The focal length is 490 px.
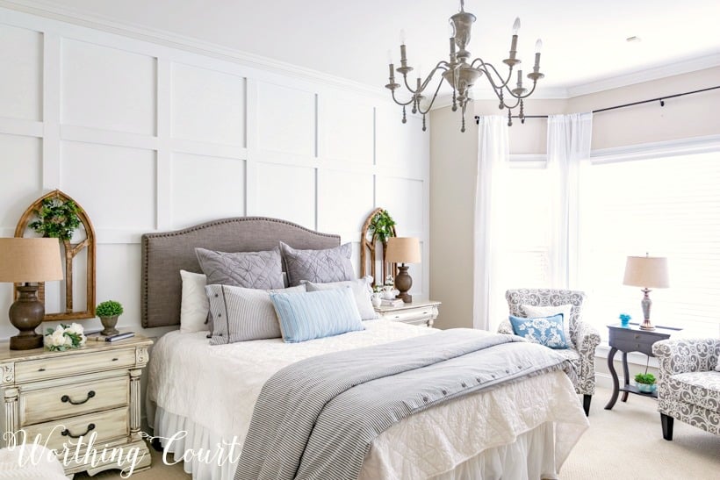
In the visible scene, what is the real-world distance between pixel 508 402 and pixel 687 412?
162cm

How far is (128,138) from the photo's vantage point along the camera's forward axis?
3.41 meters

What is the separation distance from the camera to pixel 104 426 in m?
2.88

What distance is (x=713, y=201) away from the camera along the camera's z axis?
4.08 m

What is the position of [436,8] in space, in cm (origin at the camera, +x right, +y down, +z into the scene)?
(49, -149, 311)

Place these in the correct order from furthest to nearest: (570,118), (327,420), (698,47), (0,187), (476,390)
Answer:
1. (570,118)
2. (698,47)
3. (0,187)
4. (476,390)
5. (327,420)

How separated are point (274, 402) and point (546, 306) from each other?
2.99 meters

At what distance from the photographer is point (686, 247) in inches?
166

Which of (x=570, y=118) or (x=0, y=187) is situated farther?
(x=570, y=118)

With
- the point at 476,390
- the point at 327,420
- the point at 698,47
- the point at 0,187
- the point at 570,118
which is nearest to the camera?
the point at 327,420

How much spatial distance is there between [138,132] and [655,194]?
4398mm

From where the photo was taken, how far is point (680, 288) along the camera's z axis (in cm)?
425

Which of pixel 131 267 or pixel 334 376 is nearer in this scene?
pixel 334 376

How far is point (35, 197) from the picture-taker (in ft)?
10.1

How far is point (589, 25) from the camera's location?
340cm

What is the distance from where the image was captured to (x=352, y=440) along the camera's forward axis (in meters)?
1.77

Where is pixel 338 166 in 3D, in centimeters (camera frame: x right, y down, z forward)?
(-21, -70, 464)

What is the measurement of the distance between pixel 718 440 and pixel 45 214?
187 inches

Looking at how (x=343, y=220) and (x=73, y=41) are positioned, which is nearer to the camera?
(x=73, y=41)

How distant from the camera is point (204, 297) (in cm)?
342

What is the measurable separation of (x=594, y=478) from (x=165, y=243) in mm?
3158

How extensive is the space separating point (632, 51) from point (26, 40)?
4.39 m

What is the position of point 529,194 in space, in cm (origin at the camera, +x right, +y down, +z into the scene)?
(174, -47, 501)
